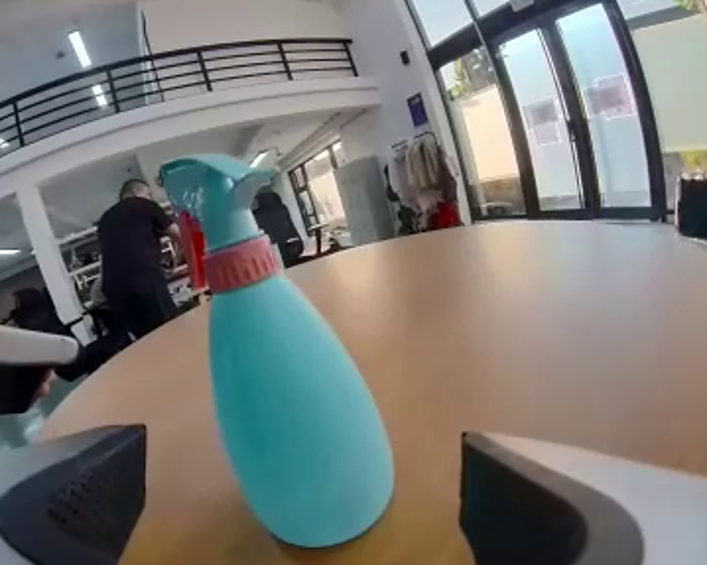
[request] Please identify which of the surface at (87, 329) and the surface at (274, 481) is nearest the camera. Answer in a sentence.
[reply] Depth-wise, of the surface at (87, 329) and the surface at (274, 481), the nearer is the surface at (274, 481).
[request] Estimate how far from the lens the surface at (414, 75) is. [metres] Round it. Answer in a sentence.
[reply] The z-distance from the camera to the surface at (414, 75) is 3.7 metres.
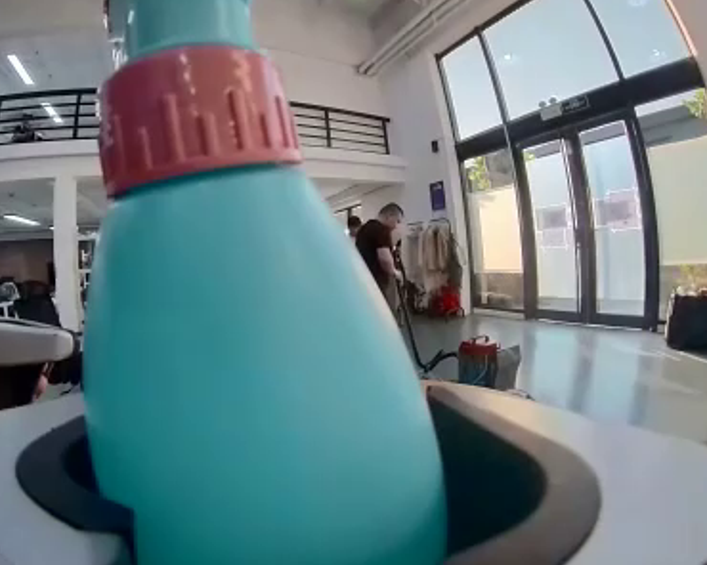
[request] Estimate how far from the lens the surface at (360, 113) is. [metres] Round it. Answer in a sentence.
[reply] The z-distance from the camera to the surface at (360, 113) is 4.4 metres.
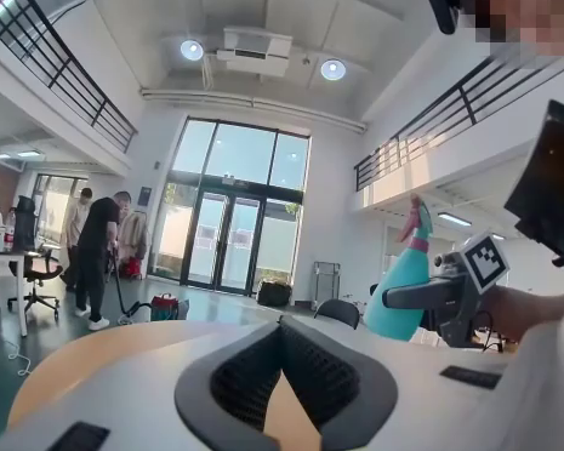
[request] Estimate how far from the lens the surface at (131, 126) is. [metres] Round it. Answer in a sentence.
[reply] The z-distance from the camera to the surface at (131, 126) is 3.3 metres.
